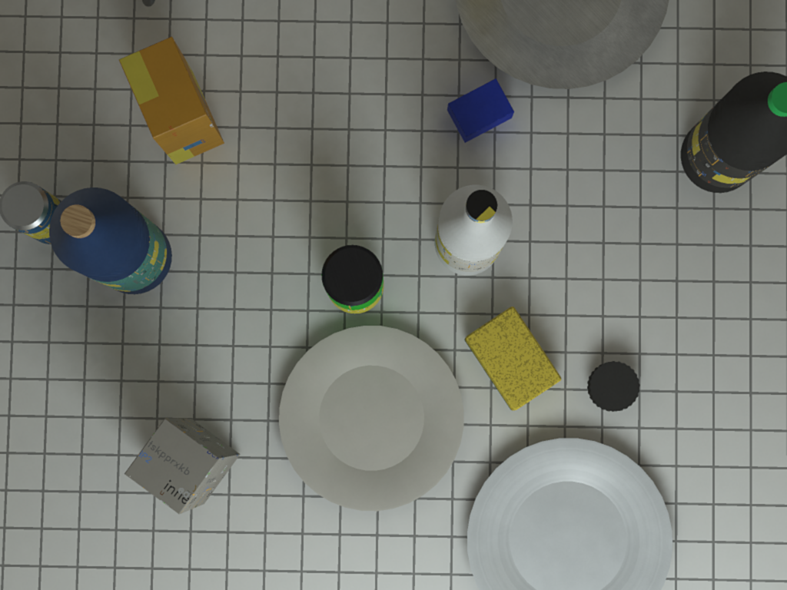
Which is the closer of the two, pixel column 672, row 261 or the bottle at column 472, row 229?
The bottle at column 472, row 229
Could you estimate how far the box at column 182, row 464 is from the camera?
Roughly 5.0ft
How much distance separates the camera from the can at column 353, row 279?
Roughly 5.3ft
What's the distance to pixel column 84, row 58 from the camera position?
Roughly 5.8ft
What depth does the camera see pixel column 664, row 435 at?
Roughly 5.6ft
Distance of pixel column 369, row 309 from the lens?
Roughly 5.7ft
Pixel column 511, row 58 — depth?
Roughly 5.7ft
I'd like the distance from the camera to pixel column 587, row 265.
Roughly 5.7ft
